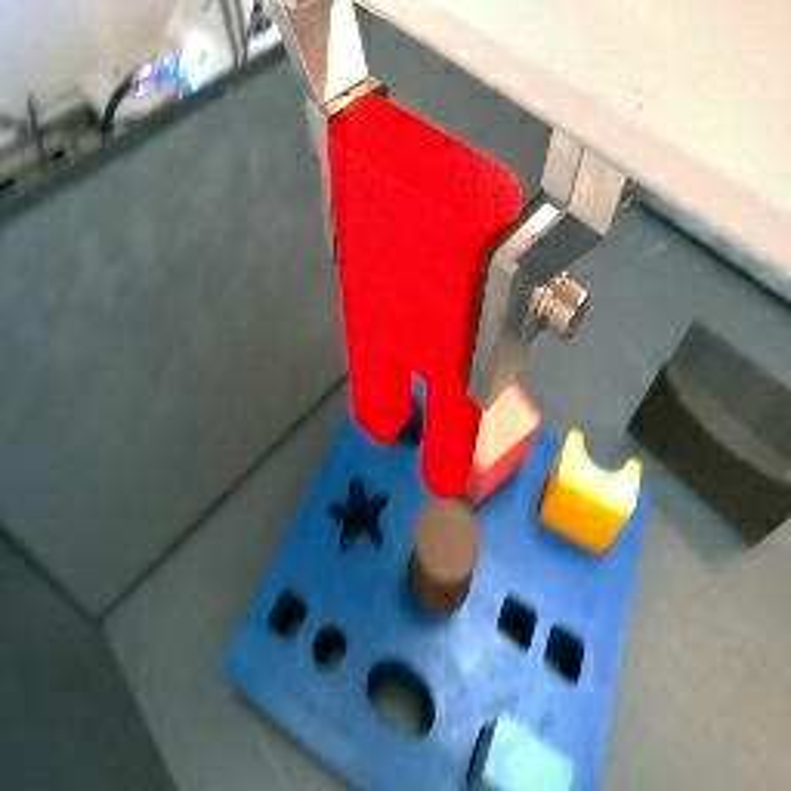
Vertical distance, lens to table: 15 inches
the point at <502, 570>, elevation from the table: 2 inches
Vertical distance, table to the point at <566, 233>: 12 inches
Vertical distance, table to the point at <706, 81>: 13 inches
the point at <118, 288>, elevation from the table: 5 inches
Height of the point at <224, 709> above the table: 0 inches
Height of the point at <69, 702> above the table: 2 inches
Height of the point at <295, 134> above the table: 5 inches
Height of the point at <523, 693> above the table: 2 inches
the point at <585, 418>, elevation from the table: 0 inches
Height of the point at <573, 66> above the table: 13 inches
